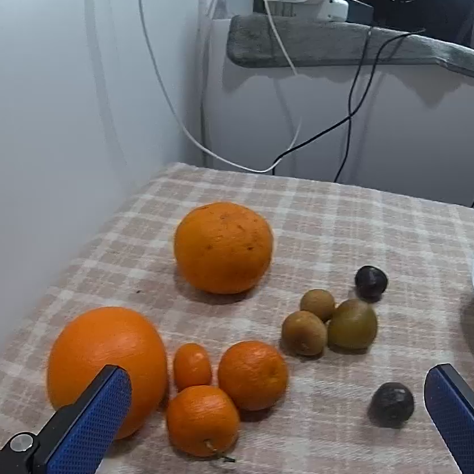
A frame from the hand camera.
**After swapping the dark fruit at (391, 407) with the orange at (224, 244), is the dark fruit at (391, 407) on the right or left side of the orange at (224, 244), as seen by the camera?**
left

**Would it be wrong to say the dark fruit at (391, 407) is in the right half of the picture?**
no

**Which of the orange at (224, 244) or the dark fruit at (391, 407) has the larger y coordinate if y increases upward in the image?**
the orange

